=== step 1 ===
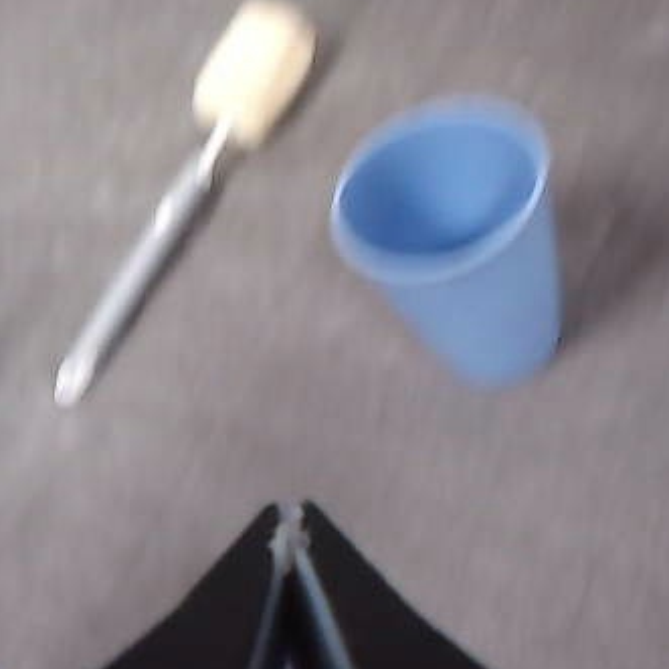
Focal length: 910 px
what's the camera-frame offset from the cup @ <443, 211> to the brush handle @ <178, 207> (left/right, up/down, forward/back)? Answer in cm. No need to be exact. 13 cm to the left / 3 cm up / 15 cm forward
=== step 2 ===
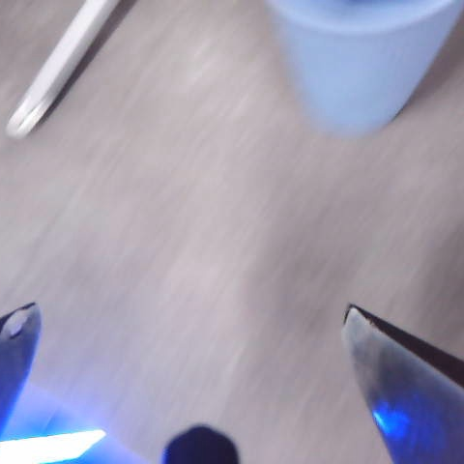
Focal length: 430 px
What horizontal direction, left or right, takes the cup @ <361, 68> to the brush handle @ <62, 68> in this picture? Left
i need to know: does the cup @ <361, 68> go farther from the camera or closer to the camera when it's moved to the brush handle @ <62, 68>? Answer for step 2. Farther
